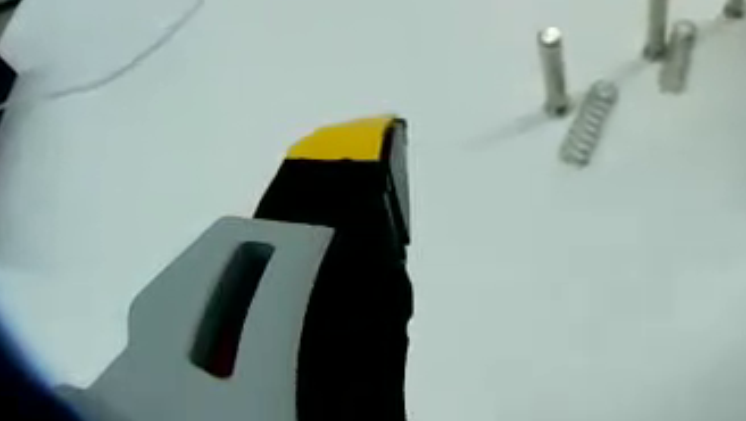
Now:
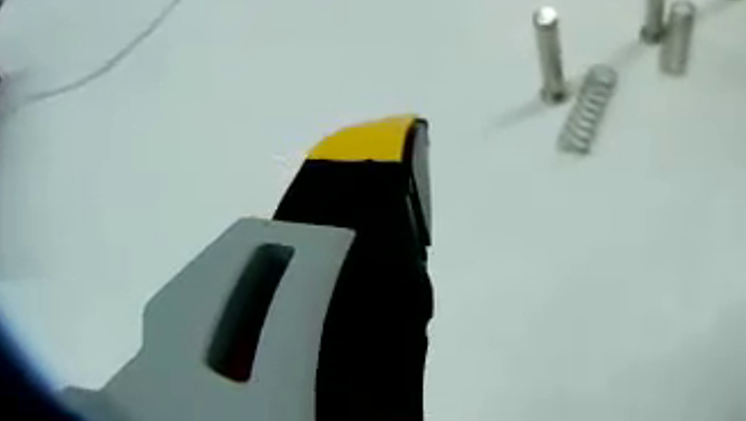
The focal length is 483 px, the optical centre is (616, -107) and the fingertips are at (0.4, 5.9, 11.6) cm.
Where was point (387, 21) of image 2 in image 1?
[397, 32]
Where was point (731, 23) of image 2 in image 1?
[731, 43]
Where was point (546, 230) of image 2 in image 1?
[544, 236]
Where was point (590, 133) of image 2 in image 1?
[591, 146]
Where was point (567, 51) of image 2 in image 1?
[570, 67]
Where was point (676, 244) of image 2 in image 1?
[669, 252]
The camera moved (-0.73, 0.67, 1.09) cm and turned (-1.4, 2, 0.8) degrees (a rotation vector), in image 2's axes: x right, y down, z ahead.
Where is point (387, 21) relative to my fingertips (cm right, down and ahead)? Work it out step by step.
Match in image 1: (397, 32)
Lens distortion: too large to triangulate
Estimated depth ≈ 29.3 cm
Right of the camera ≈ -15.5 cm
Down from the camera ≈ 8.7 cm
From the fingertips = (right, down, depth) - fingertips = (-15.5, 8.7, 29.3) - (0.4, 5.9, 11.6) = (-15.9, 2.8, 17.7) cm
Is that point where the fingertips would close? no
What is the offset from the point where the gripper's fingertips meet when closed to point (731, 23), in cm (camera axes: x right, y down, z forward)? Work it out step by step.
Match in image 1: (731, 43)
Lens distortion: small
Corrected for the turn = (731, 43) rotated by (1.4, -2, -0.8) degrees = (715, 28)
Shift in x = 715 - 731 = -16 px
Pixels from centre = 715 - 616 = 99 px
Depth = (focal length * move right - pixels from centre * move ahead) / shift = (483 * (-0.73) - 99 * 1.09) / (-16) = (-352.59 - 107.91) / (-16) = -460.5 / (-16) = 28.8 cm
Right of the camera ≈ 7.2 cm
Down from the camera ≈ 8.2 cm
From the fingertips = (right, down, depth) - fingertips = (7.2, 8.2, 28.8) - (0.4, 5.9, 11.6) = (6.8, 2.3, 17.2) cm
Is that point where the fingertips would close? no
